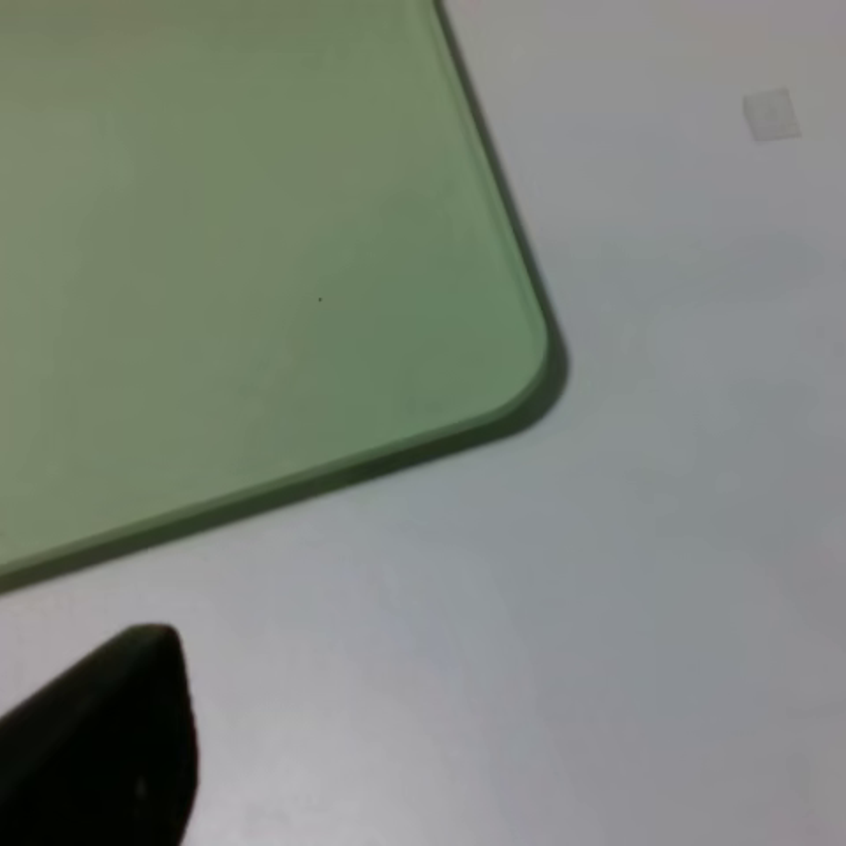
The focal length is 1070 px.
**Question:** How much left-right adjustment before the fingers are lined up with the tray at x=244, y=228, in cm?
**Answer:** 10.9 centimetres left, roughly.

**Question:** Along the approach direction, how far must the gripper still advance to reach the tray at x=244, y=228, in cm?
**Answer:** 27.3 centimetres from the fingertips.

